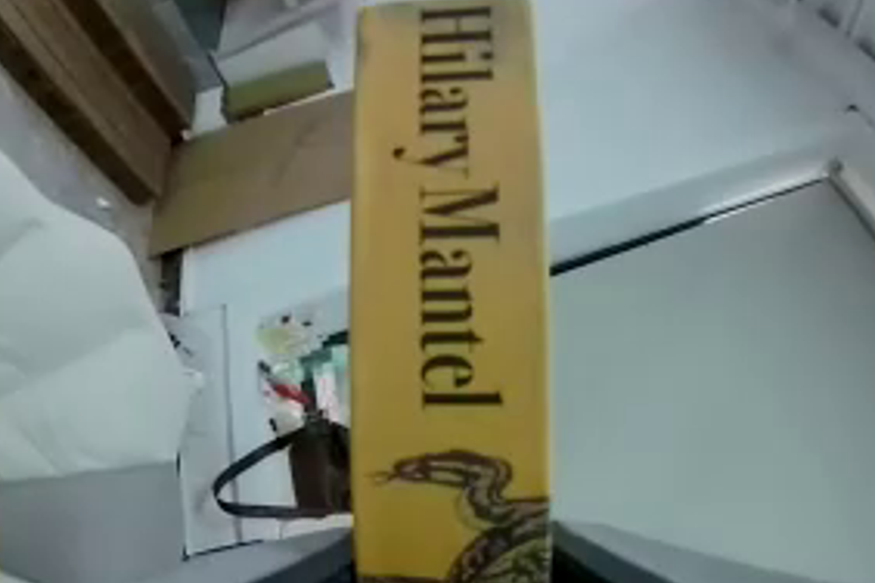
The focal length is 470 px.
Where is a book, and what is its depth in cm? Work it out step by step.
Position in the image: (451, 441)
Edges: (350, 489), (549, 485)
Size in the image = √((549 - 350)² + (489 - 485)²) = 199 px
Real size ≈ 3.8 cm
Distance = focal length · real size / size in the image = 470 · 3.8 / 199 = 9.0 cm
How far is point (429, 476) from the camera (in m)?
0.085
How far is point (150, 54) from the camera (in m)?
1.425
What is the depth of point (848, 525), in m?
1.032
